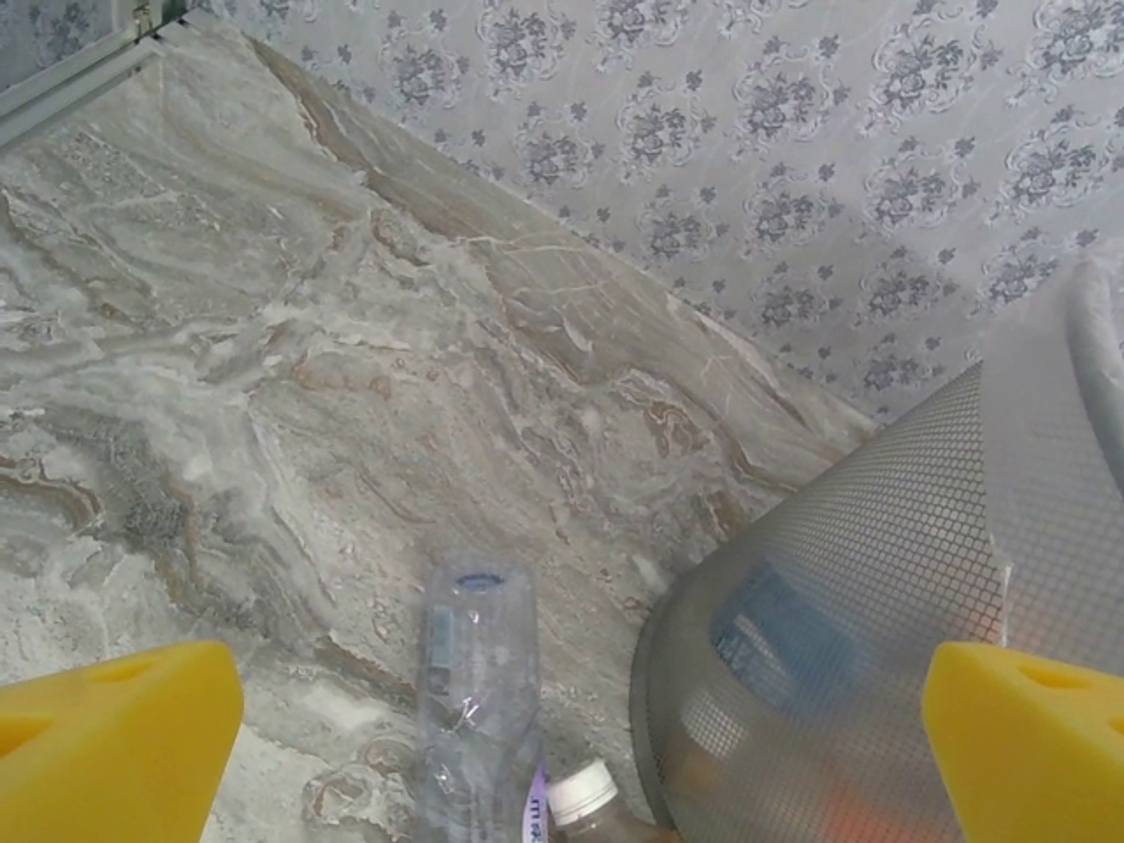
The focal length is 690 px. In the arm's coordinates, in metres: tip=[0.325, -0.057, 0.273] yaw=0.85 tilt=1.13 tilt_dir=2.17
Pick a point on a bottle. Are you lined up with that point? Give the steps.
Bottle: at (482, 780)
Going straight down, the gripper lands at: (286, 833)
Error right in the picture ≈ 0.082 m
Error up in the picture ≈ 0.026 m
Picture right, in the arm's axes = (cos(yaw), sin(yaw)) = (cos(0.85), sin(0.85)) = (0.660, 0.751)
Picture up, in the arm's axes = (-sin(yaw), cos(yaw)) = (-0.751, 0.660)
Move = error right × picture right + error up × picture up = 0.082 × (0.660, 0.751) + 0.026 × (-0.751, 0.660) = (0.035, 0.079) m
Goal = tip + move = (0.325, -0.057) + (0.035, 0.079) = (0.360, 0.022) m
Distance to move = √(0.035² + 0.079²) = 0.086 m
Lined up (within 0.02 m)? 0.086 ≥ 0.02, so no
